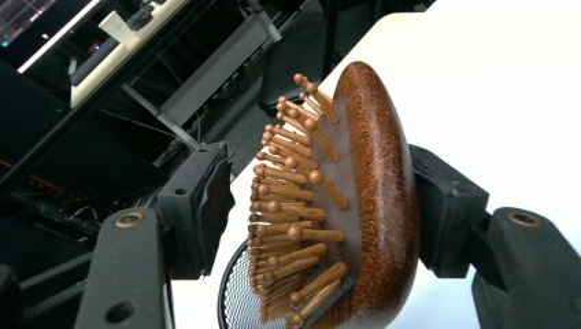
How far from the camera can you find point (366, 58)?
0.46 metres

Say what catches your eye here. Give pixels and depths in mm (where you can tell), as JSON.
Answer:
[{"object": "black mesh cup", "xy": [236, 302]}, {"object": "brown wooden hairbrush", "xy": [377, 191], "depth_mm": 63}]

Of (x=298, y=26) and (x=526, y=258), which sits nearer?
(x=526, y=258)

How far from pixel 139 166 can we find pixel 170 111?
1.049ft

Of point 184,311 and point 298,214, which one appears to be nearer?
point 298,214

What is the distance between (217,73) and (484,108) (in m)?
1.45

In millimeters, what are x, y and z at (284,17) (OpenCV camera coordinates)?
(-40, -1057, 2126)

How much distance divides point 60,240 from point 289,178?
5.203 feet

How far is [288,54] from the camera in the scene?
101.4cm

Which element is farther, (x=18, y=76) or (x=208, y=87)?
(x=208, y=87)

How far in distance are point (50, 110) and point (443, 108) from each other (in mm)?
1402

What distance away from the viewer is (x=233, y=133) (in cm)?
170.1

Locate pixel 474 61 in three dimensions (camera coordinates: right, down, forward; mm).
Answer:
(203, -114, 324)

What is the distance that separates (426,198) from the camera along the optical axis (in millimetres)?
83

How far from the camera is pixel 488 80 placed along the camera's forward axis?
30.1cm

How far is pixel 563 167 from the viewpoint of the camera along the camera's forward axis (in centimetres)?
22.5

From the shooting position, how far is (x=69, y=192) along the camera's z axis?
63.37 inches

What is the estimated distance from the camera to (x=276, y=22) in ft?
6.88
